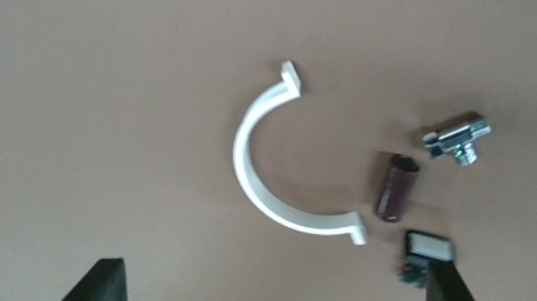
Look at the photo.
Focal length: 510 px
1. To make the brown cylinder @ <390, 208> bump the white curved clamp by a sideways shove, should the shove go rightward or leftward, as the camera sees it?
leftward
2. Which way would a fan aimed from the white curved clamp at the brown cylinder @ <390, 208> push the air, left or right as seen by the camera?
right
